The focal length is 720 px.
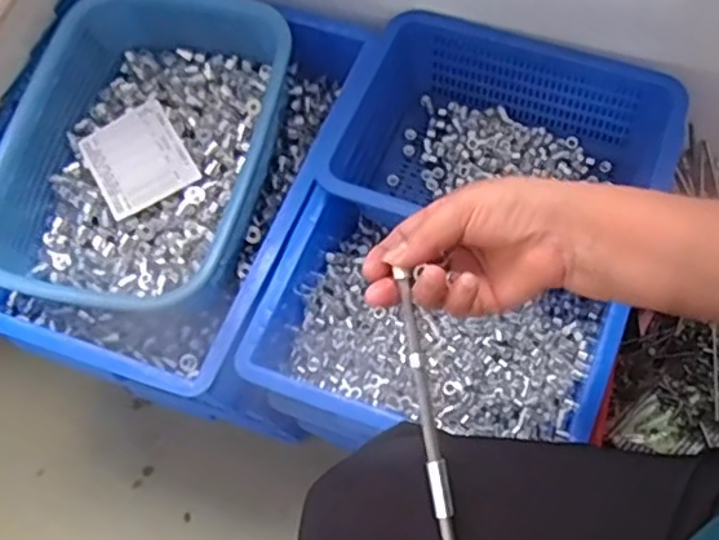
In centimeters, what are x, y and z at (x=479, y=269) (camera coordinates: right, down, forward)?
(7.6, 0.0, 44.8)

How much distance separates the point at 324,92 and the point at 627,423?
49.7 centimetres

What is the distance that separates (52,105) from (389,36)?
35.3 centimetres

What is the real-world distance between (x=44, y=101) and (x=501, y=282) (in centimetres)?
57.0

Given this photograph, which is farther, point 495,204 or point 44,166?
point 44,166

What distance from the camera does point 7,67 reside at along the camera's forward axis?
2.497ft

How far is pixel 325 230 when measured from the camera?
2.470 ft

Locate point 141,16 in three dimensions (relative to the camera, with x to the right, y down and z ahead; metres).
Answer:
(-0.226, -0.268, 0.823)

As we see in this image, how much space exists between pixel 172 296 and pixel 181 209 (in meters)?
0.11

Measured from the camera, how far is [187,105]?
79.9cm

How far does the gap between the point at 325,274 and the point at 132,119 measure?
0.851ft

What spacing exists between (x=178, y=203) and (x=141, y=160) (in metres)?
0.06

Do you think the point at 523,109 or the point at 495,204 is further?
the point at 523,109

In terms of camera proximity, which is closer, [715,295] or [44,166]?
[715,295]

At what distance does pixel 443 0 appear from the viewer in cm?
76.0

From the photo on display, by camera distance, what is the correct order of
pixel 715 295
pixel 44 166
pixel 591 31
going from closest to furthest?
1. pixel 715 295
2. pixel 591 31
3. pixel 44 166

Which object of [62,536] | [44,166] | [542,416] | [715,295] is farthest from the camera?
[62,536]

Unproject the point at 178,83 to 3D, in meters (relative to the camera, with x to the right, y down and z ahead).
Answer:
(-0.189, -0.199, 0.821)

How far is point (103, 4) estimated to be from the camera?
80.9cm

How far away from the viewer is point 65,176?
791 millimetres

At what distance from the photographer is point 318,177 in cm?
66.6

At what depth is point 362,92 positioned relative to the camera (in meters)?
0.74

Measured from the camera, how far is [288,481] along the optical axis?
910 millimetres
